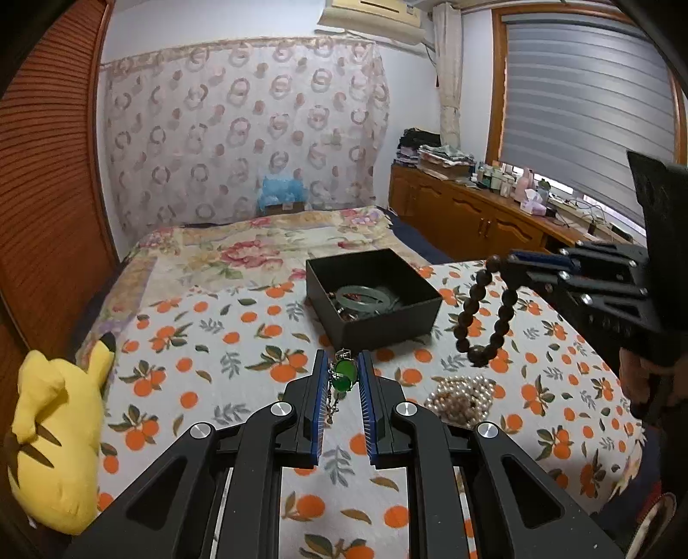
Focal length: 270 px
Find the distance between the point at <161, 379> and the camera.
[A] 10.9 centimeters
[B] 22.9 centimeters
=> B
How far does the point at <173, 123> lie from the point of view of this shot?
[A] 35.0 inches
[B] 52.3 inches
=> B
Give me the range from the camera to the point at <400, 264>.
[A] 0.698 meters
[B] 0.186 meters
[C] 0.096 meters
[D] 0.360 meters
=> D
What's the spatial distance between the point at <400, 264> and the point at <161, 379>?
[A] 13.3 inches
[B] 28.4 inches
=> A
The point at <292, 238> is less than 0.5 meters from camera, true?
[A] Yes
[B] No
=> B
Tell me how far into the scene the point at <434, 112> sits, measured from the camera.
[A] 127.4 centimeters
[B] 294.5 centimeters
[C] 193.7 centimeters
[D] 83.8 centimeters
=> C
